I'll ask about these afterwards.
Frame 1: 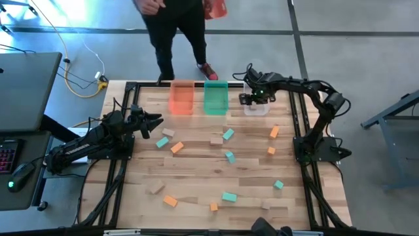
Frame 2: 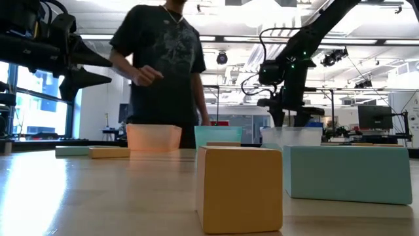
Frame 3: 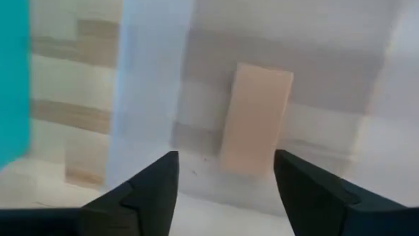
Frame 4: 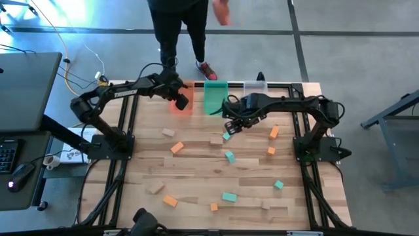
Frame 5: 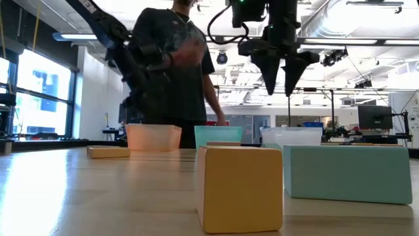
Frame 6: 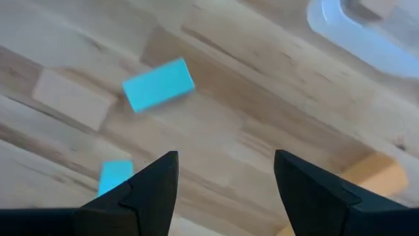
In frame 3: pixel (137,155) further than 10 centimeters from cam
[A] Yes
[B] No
A
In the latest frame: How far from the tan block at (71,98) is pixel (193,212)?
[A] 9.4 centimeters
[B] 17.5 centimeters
B
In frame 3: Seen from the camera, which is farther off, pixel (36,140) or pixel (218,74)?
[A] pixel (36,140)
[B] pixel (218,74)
A
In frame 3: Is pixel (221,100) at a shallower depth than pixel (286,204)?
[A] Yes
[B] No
B
